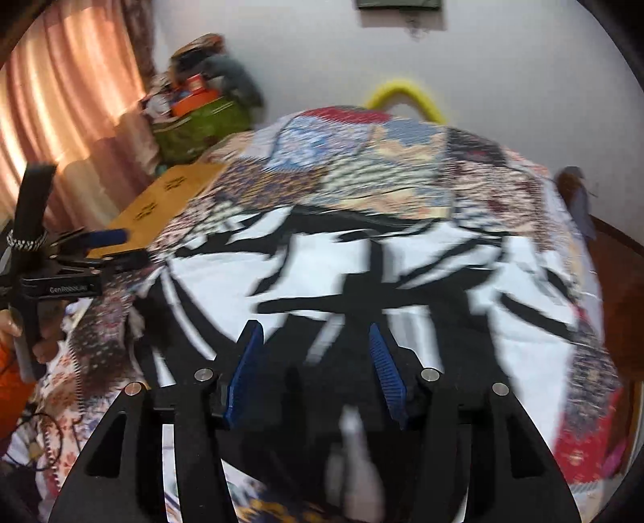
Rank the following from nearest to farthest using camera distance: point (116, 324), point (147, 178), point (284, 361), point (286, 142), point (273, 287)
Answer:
point (284, 361) < point (273, 287) < point (116, 324) < point (286, 142) < point (147, 178)

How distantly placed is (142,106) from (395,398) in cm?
203.5

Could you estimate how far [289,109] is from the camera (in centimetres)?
131.6

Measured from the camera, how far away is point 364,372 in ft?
0.518

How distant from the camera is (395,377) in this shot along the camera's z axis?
0.246 ft

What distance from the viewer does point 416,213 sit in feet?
0.921

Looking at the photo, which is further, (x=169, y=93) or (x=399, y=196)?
(x=169, y=93)

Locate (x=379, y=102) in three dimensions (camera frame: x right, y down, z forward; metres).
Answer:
(0.341, -0.865, 1.067)

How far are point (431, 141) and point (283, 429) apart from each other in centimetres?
56.1

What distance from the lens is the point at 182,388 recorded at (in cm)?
6.7

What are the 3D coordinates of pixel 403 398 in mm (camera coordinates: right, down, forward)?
(27, 41, 65)

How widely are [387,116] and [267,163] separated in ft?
1.075

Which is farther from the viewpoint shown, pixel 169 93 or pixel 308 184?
pixel 169 93

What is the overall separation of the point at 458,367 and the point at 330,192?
13.94 inches

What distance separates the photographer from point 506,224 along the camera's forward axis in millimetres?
292

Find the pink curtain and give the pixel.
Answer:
(60, 101)

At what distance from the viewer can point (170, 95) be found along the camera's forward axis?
1178mm

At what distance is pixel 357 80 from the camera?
101.9 cm
